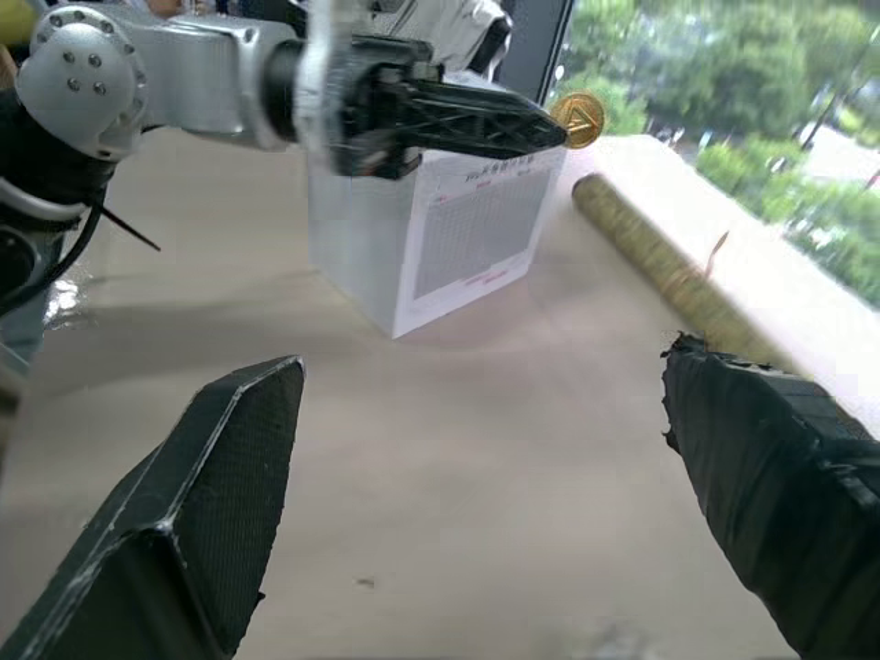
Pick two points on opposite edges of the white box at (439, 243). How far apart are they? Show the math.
True size ≈ 19.0 cm
Edges: (309, 248), (536, 240)
Size in pixels = √((536 - 309)² + (248 - 240)²) = 227 px
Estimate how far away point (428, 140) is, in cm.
25.1
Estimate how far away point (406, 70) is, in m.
0.238
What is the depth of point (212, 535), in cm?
6.4
